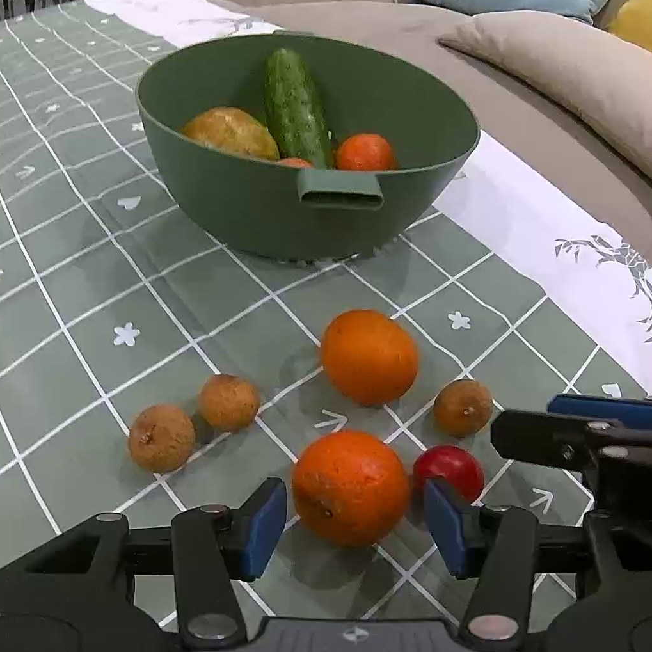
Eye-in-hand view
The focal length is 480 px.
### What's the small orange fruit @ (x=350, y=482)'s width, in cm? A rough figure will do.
4 cm

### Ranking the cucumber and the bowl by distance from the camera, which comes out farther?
the cucumber

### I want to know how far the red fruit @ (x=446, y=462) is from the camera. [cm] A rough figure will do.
19 cm

